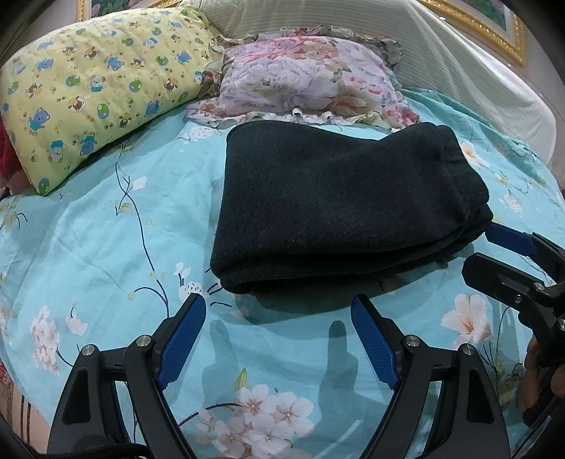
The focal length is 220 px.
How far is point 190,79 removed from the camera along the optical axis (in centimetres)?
32.1

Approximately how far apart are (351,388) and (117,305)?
0.174 metres

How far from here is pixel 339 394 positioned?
0.310 feet

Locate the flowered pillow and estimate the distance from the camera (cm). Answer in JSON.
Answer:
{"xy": [303, 81], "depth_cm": 31.7}

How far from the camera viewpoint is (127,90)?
228mm

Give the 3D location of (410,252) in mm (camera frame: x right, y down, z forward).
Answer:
(87, 10, 123)

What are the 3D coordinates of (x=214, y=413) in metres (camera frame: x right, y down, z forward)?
(-0.035, 0.096, 0.086)

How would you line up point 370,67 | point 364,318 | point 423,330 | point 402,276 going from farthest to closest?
point 370,67 > point 402,276 > point 423,330 > point 364,318

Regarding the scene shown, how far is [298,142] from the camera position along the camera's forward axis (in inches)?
6.29

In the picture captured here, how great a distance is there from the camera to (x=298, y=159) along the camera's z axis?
151 mm

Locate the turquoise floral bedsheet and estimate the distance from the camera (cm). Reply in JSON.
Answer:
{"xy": [105, 226], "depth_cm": 18.0}

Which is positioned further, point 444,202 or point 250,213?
point 444,202

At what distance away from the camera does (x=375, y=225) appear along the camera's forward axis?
10.8 cm

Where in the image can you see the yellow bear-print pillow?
[92,95]

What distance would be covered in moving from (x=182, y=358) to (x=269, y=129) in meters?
0.170

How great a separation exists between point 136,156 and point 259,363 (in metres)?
0.326

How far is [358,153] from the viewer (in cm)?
13.9

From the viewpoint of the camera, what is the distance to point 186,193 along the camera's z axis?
21.3cm

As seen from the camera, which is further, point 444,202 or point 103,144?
point 103,144

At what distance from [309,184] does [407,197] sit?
65 millimetres

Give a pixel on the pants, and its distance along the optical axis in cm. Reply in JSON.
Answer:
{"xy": [338, 208], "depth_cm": 11.2}
